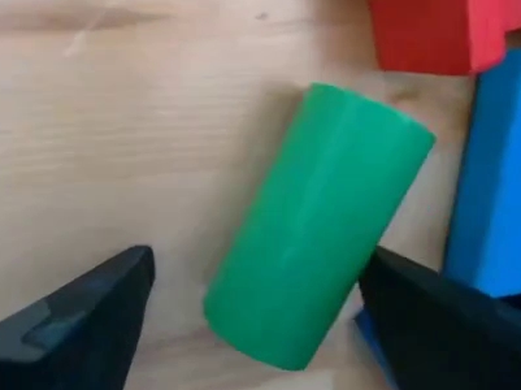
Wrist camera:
Question: Suppose the image is a map with north at the bottom. Is the blue block seen at (511, 163) north of the red block seen at (447, 8)?
1) no 2) yes
Answer: 2

Question: The arm must reach the green cylinder block seen at (317, 228), starting from the blue block seen at (511, 163); which direction across the image is that, left or right?
1) left 2) right
Answer: 1

Question: Looking at a see-through print of this image from behind, is the red block seen at (447, 8) to the left or right of the green cylinder block seen at (317, 228)?
1) left 2) right
Answer: 1

Question: If this photo were mirrored side-to-side, on which side of centre would the blue block seen at (511, 163) be: right or left?
1) left 2) right
Answer: 1

